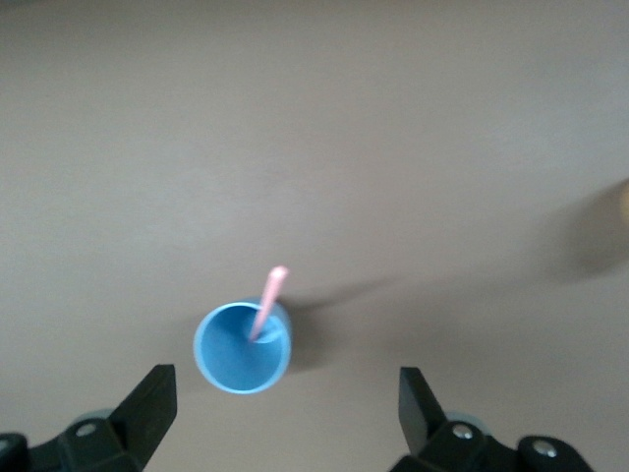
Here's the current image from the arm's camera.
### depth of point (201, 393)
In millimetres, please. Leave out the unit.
427

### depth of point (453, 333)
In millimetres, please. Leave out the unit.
421

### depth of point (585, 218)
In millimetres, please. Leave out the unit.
418

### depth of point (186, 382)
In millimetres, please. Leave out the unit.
428

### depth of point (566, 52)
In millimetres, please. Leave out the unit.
419

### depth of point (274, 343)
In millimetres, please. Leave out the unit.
409

